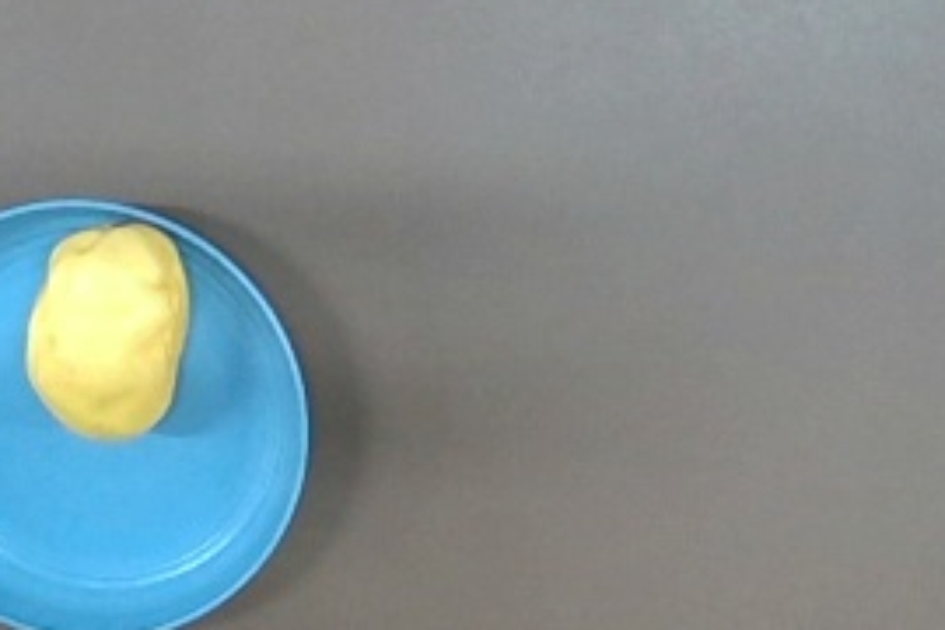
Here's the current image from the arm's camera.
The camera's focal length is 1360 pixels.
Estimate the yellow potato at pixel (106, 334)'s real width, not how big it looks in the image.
6.5 centimeters
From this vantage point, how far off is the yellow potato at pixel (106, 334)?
54.9 centimeters
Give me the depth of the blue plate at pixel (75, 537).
61.1 centimeters
